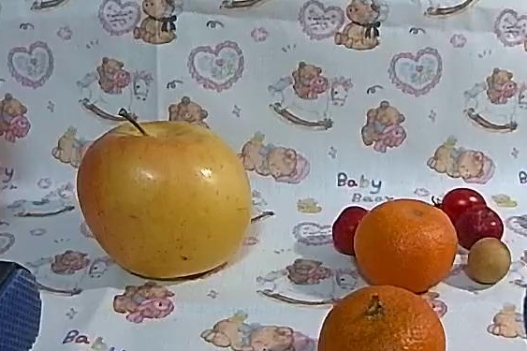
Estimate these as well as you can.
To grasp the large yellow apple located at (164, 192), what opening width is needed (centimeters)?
It measures about 8.6 centimeters.
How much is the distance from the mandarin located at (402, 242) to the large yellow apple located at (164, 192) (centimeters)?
About 11.5 centimeters, straight-line.
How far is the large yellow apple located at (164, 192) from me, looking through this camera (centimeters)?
Maybe 26.4 centimeters.
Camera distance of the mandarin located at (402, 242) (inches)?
Its depth is about 10.3 inches.
